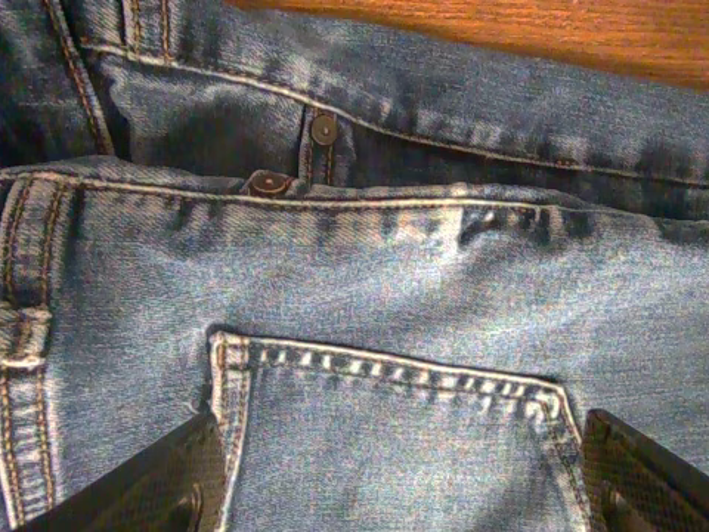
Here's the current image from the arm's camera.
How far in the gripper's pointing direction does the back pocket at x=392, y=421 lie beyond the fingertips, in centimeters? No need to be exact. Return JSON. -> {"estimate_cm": 6}
